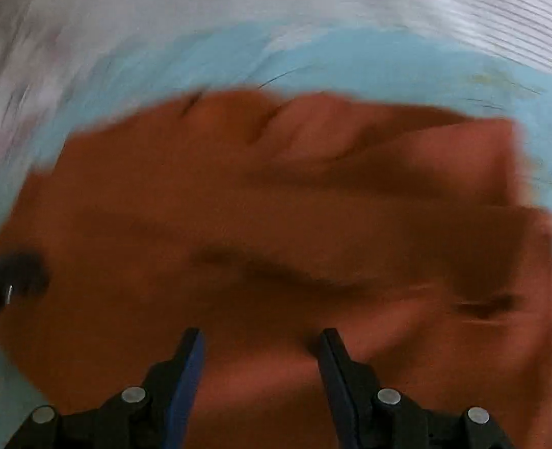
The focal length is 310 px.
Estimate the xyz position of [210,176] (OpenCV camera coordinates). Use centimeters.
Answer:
(-4.9, -3.7, 23.5)

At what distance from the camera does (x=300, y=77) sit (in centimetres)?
29.6

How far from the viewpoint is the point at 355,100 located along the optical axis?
23.4cm

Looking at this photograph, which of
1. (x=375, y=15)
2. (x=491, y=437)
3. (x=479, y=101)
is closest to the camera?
(x=491, y=437)

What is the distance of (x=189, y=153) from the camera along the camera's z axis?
10.21 inches

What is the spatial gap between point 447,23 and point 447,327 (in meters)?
0.331

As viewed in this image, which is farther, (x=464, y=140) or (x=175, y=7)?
(x=175, y=7)

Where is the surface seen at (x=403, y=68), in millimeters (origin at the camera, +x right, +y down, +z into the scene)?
(127, -157, 267)

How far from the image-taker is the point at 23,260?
0.650 ft

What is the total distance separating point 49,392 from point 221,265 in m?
0.155

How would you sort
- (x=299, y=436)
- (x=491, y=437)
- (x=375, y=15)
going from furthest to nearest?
(x=375, y=15), (x=299, y=436), (x=491, y=437)

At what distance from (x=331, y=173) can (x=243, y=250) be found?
0.080 metres

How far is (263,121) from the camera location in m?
0.247

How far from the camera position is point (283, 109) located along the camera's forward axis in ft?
0.782

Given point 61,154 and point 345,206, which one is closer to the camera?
point 345,206

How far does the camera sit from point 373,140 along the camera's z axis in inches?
8.21

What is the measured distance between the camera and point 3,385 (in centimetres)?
15.6

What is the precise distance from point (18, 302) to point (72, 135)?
23.7cm

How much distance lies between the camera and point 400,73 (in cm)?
26.4

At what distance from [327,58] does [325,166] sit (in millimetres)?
167

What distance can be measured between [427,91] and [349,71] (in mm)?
82

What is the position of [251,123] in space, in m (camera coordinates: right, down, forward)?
(-0.020, -0.085, 0.253)

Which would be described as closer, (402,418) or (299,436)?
(402,418)
